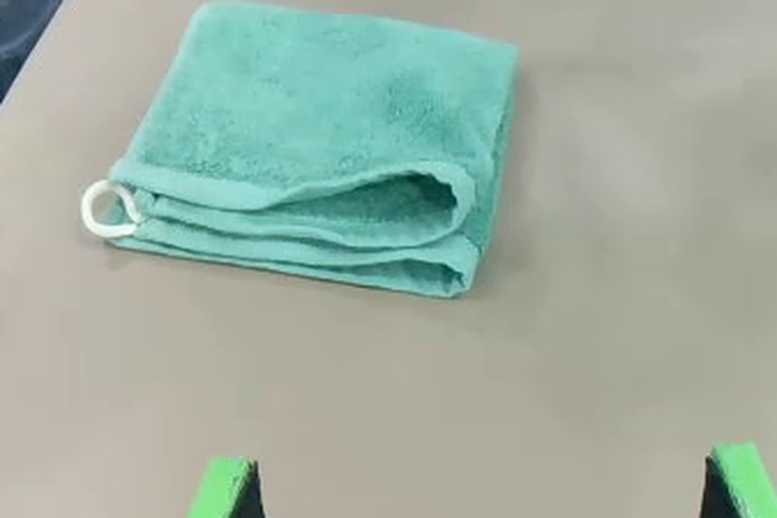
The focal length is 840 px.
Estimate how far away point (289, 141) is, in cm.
40.8
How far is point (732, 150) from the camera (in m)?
0.46
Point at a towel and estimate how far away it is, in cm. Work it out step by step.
Pixel: (319, 141)
Endpoints: (146, 116), (501, 171)
Apparent span = sqrt((501 - 146)**2 + (171 - 116)**2) = 359 px
Physical span ~ 18.2 cm
Distance from the camera = focal length * physical span / apparent span = 840 * 18.2 / 359 = 42.6 cm
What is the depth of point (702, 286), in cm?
39.4
